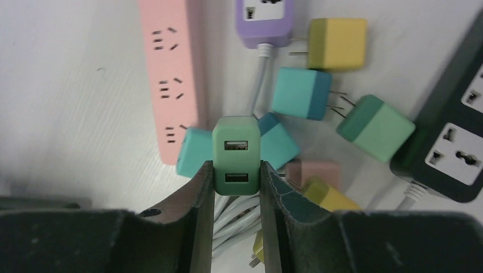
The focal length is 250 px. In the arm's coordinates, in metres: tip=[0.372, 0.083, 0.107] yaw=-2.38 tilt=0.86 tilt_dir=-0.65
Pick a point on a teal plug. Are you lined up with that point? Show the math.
Teal plug: pixel (237, 131)
Going straight down, the gripper lands at: (237, 165)
Offset right in the picture ≈ 0.004 m
Offset up in the picture ≈ 0.021 m
Picture right, in the arm's axes = (cos(yaw), sin(yaw)) = (cos(-2.38), sin(-2.38)) = (-0.724, -0.690)
Picture up, in the arm's axes = (-sin(yaw), cos(yaw)) = (0.690, -0.724)
Move = offset right × picture right + offset up × picture up = 0.004 × (-0.724, -0.690) + 0.021 × (0.690, -0.724) = (0.012, -0.018) m
Goal = tip + move = (0.372, 0.083) + (0.012, -0.018) = (0.384, 0.065) m
Length of the move = √(0.012² + (-0.018)²) = 0.022 m
Lined up (within 0.02 m)? 0.022 ≥ 0.02, so no
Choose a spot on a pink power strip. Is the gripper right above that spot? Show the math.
Pink power strip: pixel (170, 16)
Going straight down, the gripper lands at: (237, 165)
Offset right in the picture ≈ -0.068 m
Offset up in the picture ≈ 0.116 m
Picture right, in the arm's axes = (cos(yaw), sin(yaw)) = (cos(-2.38), sin(-2.38)) = (-0.724, -0.690)
Picture up, in the arm's axes = (-sin(yaw), cos(yaw)) = (0.690, -0.724)
Move = offset right × picture right + offset up × picture up = -0.068 × (-0.724, -0.690) + 0.116 × (0.690, -0.724) = (0.129, -0.037) m
Goal = tip + move = (0.372, 0.083) + (0.129, -0.037) = (0.501, 0.046) m
Length of the move = √(0.129² + (-0.037)²) = 0.134 m
Lined up (within 0.02 m)? 0.134 ≥ 0.02, so no
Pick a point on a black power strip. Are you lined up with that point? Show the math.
Black power strip: pixel (438, 158)
Going straight down, the gripper lands at: (237, 165)
Offset right in the picture ≈ 0.139 m
Offset up in the picture ≈ 0.000 m
Picture right, in the arm's axes = (cos(yaw), sin(yaw)) = (cos(-2.38), sin(-2.38)) = (-0.724, -0.690)
Picture up, in the arm's axes = (-sin(yaw), cos(yaw)) = (0.690, -0.724)
Move = offset right × picture right + offset up × picture up = 0.139 × (-0.724, -0.690) + 0.000 × (0.690, -0.724) = (-0.101, -0.096) m
Goal = tip + move = (0.372, 0.083) + (-0.101, -0.096) = (0.271, -0.013) m
Length of the move = √((-0.101)² + (-0.096)²) = 0.139 m
Lined up (within 0.02 m)? 0.139 ≥ 0.02, so no
